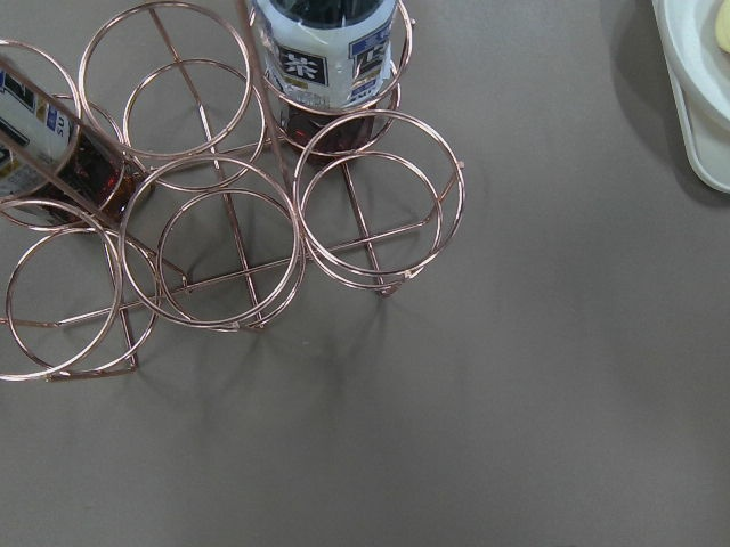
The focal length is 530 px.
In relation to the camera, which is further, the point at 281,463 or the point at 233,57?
the point at 233,57

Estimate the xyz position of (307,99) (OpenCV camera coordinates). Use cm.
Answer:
(-3.0, -9.0, 27.0)

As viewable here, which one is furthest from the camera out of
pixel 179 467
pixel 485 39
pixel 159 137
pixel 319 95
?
pixel 485 39

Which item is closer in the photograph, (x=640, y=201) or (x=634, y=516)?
(x=634, y=516)

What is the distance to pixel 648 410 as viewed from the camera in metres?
0.38

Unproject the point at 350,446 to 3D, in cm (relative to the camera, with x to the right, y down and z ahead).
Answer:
(-1.0, 11.5, 36.0)

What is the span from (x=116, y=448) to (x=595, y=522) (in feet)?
1.07

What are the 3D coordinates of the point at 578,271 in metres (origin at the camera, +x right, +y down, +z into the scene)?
(0.156, -0.004, 0.388)

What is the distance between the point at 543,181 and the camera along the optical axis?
0.40 metres

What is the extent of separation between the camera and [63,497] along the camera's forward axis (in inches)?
13.50

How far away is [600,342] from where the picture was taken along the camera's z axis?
38.1 cm

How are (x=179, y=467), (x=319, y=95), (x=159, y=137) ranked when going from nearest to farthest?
1. (x=319, y=95)
2. (x=179, y=467)
3. (x=159, y=137)

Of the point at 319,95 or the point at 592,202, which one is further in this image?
the point at 592,202

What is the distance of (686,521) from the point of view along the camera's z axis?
366 mm

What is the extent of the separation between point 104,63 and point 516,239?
329mm

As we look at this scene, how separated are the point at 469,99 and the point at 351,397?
0.24 meters

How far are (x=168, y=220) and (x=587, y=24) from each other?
354 mm

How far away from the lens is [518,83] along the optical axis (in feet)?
1.33

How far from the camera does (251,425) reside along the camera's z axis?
1.172 feet

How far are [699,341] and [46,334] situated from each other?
0.46 m

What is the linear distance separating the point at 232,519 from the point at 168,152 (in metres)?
0.26

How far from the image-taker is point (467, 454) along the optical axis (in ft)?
1.19

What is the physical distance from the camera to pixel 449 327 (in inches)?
14.81
